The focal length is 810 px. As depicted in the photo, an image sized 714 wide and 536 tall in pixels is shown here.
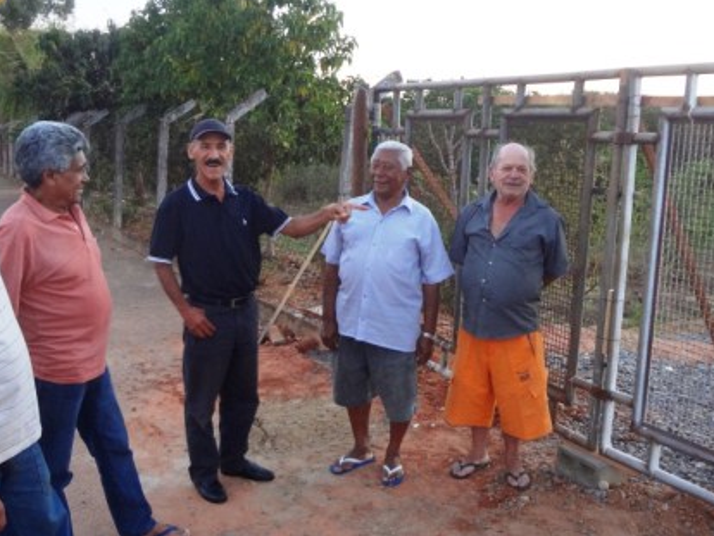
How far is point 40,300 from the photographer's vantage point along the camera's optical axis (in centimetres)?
300

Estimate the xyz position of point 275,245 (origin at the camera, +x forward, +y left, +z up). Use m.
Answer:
(11.01, 1.12, 0.30)

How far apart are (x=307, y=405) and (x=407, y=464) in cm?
119

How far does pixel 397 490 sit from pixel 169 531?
1211 mm

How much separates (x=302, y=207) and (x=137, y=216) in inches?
170

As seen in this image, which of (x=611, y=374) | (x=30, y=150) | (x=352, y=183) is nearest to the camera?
(x=30, y=150)

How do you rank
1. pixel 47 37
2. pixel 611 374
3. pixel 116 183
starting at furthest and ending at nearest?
pixel 47 37, pixel 116 183, pixel 611 374

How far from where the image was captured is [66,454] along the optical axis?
124 inches

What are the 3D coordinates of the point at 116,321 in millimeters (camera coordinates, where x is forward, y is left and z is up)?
(7971, 2377, -530)

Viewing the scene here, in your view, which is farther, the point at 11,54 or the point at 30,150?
the point at 11,54

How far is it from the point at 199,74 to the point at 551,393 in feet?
22.4

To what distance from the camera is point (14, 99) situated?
1784 centimetres

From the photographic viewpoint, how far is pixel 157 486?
426cm

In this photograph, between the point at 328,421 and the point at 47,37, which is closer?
the point at 328,421

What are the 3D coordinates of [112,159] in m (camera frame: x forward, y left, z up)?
(14.18, 4.26, 1.89)

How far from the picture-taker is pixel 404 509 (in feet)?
13.1

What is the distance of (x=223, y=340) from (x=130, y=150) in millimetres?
9865

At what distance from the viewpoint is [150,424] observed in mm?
5190

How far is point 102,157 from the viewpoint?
14.4m

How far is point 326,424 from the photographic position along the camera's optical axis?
5194 mm

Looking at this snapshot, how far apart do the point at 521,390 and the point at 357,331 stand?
0.88 m

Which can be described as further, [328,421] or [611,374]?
[328,421]

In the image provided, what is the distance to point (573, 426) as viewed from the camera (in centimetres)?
491
